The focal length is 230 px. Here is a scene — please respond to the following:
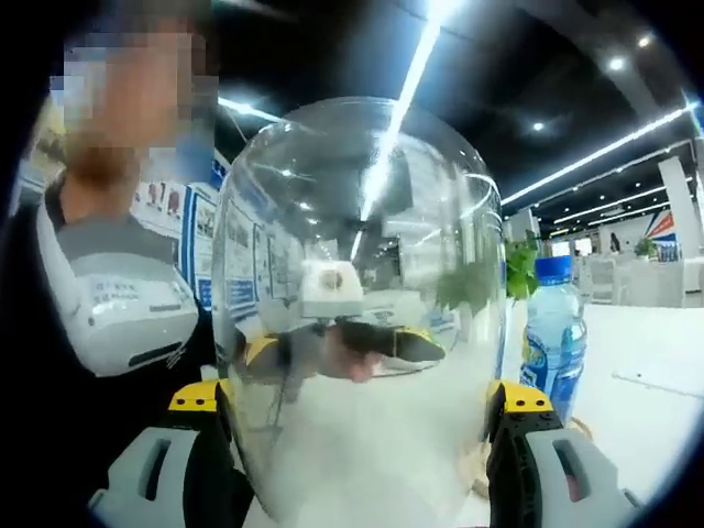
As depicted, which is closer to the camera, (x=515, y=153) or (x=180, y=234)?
(x=180, y=234)

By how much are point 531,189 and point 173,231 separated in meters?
5.48

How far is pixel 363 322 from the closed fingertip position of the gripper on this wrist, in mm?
70

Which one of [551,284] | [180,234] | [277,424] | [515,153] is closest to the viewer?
[277,424]

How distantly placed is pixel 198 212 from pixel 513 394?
2.38 m

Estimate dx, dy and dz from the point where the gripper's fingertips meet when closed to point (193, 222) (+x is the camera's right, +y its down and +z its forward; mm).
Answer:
(-1515, -490, 1534)

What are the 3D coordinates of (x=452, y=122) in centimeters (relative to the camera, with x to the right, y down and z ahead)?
(117.2, -189.6, 236.1)

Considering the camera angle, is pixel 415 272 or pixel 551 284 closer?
pixel 415 272

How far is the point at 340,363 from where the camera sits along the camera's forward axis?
0.223 feet

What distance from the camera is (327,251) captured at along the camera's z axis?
2.99 inches

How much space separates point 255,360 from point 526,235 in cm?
471.2

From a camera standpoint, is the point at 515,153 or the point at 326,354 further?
the point at 515,153

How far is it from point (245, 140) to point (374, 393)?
3252 mm

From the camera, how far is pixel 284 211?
0.08 metres

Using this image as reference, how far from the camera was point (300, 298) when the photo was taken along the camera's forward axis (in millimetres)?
74

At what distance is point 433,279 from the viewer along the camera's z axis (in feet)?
0.25

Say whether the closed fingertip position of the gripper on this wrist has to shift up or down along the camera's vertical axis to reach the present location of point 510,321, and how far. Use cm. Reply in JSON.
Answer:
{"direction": "down", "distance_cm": 10.0}

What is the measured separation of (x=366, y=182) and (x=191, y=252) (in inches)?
84.73

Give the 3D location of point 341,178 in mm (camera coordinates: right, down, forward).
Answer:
(-7, -34, 80)

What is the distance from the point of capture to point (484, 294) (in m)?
0.08

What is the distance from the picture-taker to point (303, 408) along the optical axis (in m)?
0.07

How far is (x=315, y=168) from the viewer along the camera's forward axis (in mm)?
82

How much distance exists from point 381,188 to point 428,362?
2.47 inches

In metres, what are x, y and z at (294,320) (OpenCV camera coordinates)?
(-0.022, 0.016, 0.073)

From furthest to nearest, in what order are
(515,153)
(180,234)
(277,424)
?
(515,153)
(180,234)
(277,424)

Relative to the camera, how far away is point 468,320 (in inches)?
3.09

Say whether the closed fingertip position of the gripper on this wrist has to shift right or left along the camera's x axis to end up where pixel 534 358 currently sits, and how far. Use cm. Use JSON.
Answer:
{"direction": "right", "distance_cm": 14.1}
